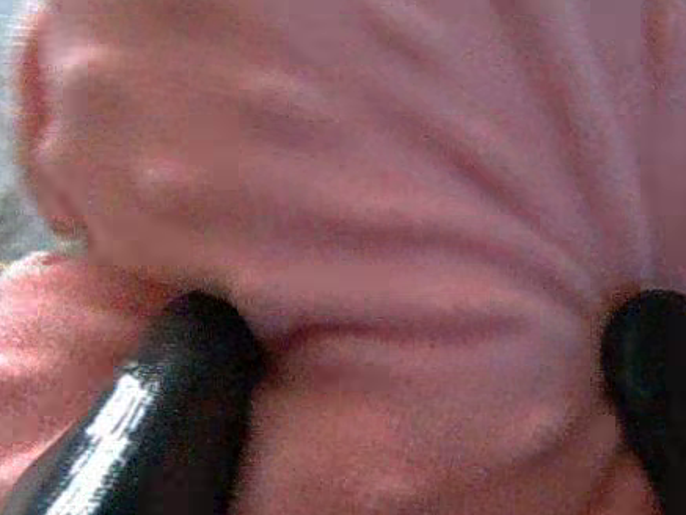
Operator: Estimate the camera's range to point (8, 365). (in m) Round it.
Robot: Close to 0.10 metres.
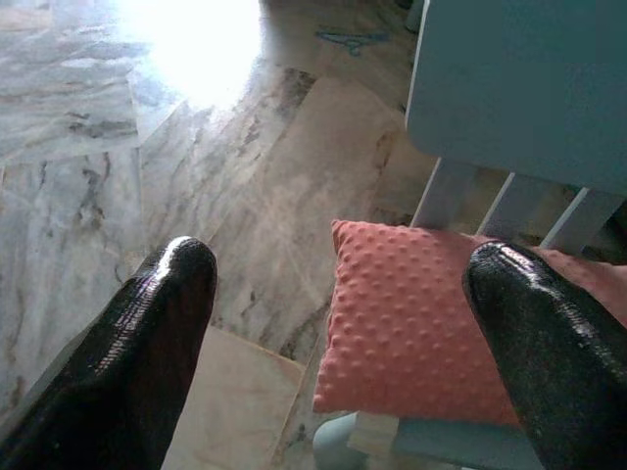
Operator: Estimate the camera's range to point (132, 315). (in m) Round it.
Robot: Close to 0.07 metres.
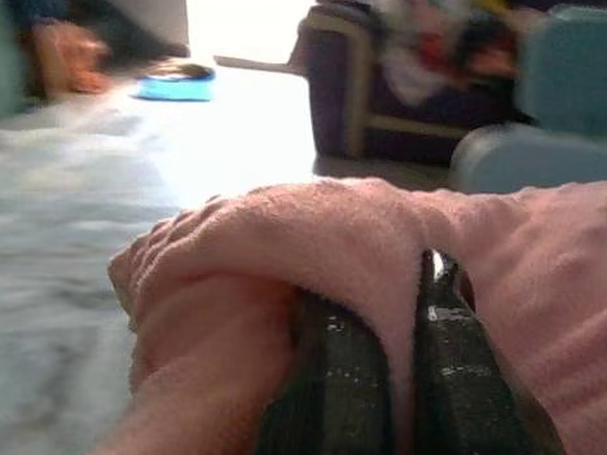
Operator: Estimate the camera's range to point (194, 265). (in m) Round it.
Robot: Close to 0.10 metres.
